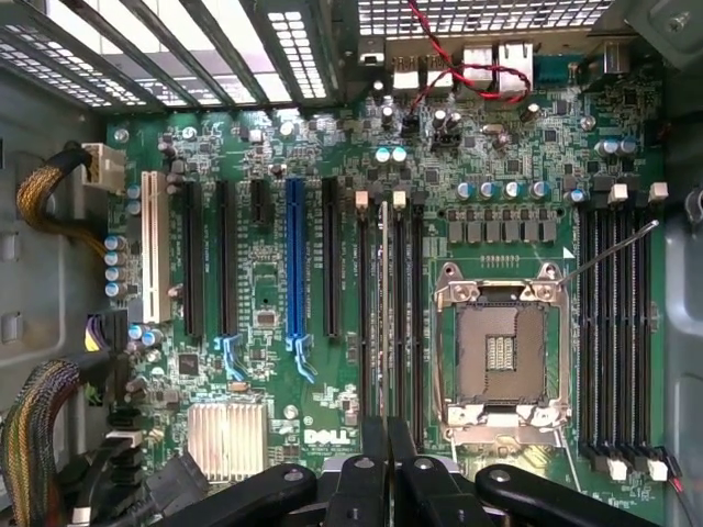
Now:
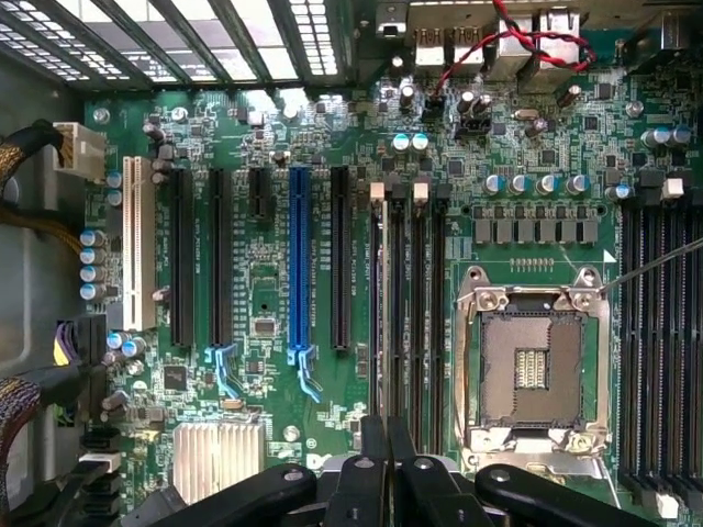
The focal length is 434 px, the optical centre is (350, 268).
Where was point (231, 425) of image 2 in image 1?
[237, 405]
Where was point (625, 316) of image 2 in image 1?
[582, 305]
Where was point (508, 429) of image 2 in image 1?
[480, 406]
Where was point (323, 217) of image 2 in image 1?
[316, 222]
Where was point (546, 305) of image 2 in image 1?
[513, 297]
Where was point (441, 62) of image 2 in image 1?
[415, 85]
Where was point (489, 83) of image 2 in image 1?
[460, 102]
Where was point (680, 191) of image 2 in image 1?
[625, 195]
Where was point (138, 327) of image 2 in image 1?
[156, 320]
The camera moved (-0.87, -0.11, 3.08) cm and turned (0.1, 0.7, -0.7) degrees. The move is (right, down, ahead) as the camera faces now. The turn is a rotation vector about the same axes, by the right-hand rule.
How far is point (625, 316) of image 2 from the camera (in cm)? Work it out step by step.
Same point in image 1: (582, 305)
Lens distortion: small
Without the rotation = (582, 305) rotated by (-0.1, -0.7, 0.7) degrees = (575, 308)
Shift in x = 575 - 625 = -50 px
Pixels from centre = 575 - 350 = 225 px
Depth = (focal length · move right - pixels from centre · move ahead) / shift = (434 · (-0.87) - 225 · 3.08) / (-50) = (-377.58 - 693) / (-50) = -1070.58 / (-50) = 21.4 cm
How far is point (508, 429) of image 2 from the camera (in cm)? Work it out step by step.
Same point in image 1: (480, 406)
Lens distortion: small
Without the rotation = (480, 406) rotated by (-0.1, -0.7, 0.7) degrees = (473, 408)
Shift in x = 473 - 508 = -35 px
Pixels from centre = 473 - 350 = 123 px
Depth = (focal length · move right - pixels from centre · move ahead) / shift = (434 · (-0.87) - 123 · 3.08) / (-35) = (-377.58 - 378.84) / (-35) = -756.42 / (-35) = 21.6 cm
